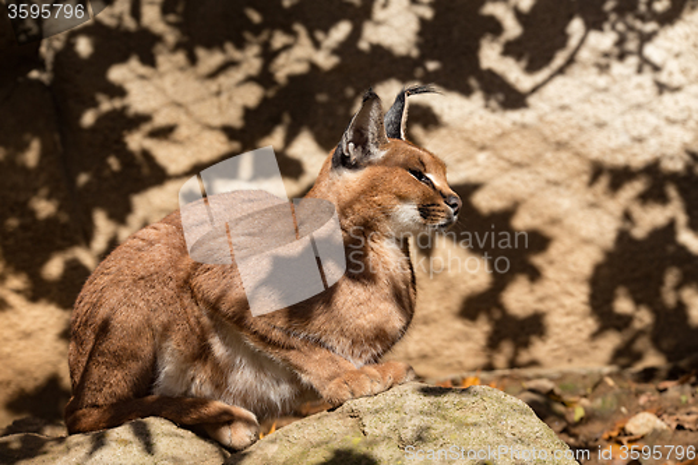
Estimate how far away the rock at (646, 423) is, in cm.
526.2
